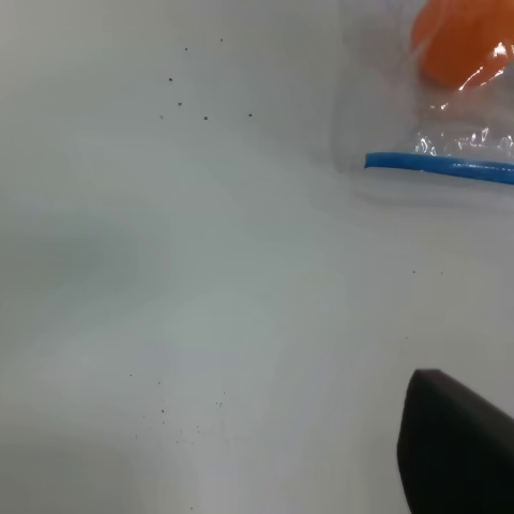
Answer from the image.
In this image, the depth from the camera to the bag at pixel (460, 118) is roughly 19.4 inches.
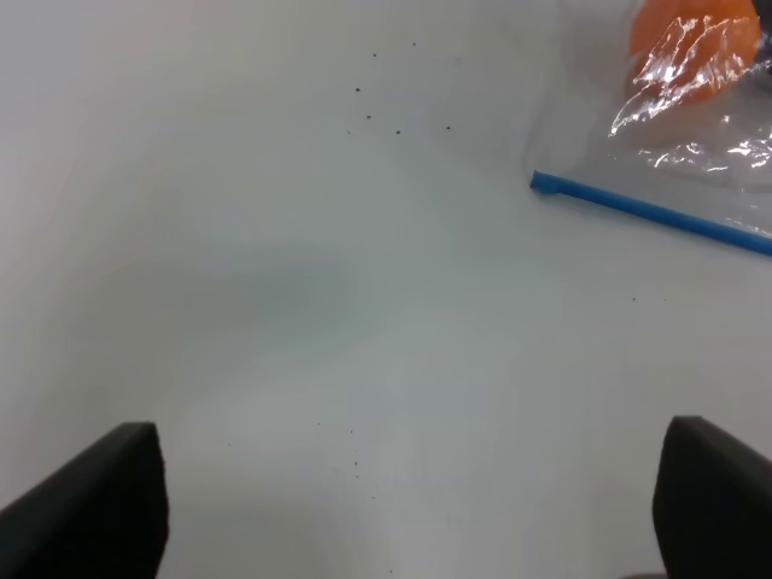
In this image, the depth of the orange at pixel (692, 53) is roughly 19.0 inches.
